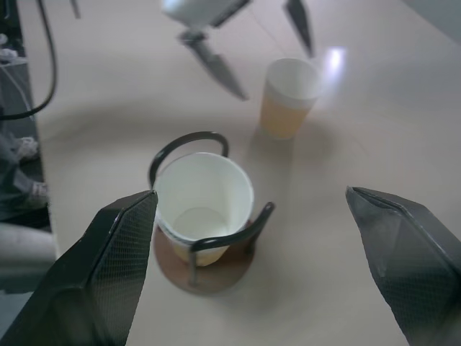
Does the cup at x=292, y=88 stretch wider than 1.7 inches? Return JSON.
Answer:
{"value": true}
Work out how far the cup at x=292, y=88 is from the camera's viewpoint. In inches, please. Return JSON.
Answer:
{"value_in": 13.2}
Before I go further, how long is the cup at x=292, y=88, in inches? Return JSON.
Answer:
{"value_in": 3.9}
